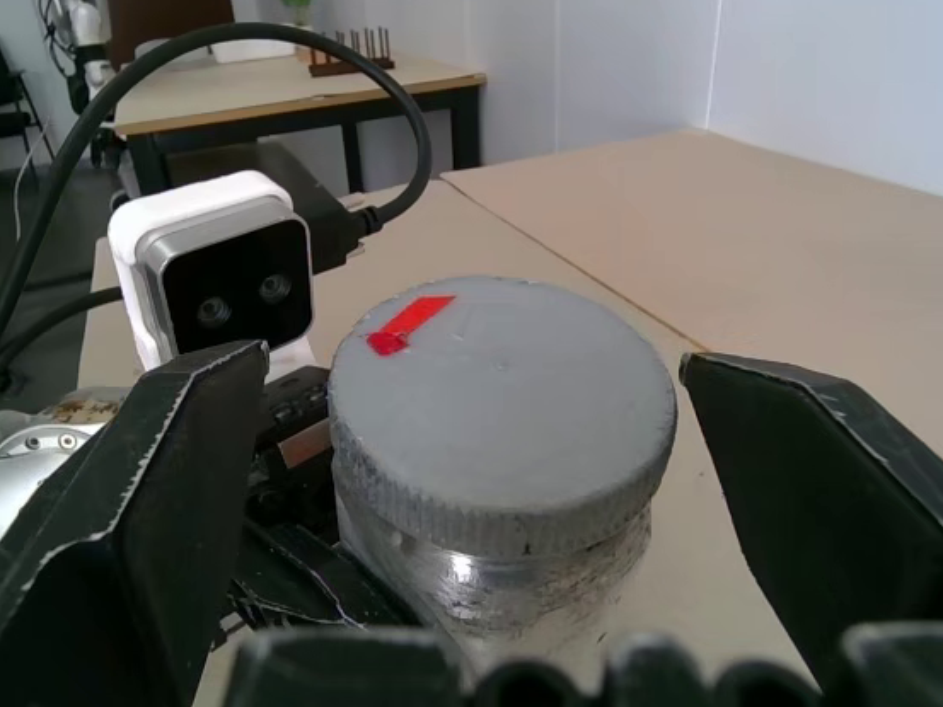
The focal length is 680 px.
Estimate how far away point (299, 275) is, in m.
0.177
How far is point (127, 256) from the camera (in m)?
0.165
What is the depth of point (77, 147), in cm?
18.7
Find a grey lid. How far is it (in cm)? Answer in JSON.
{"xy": [510, 436], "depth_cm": 8.8}
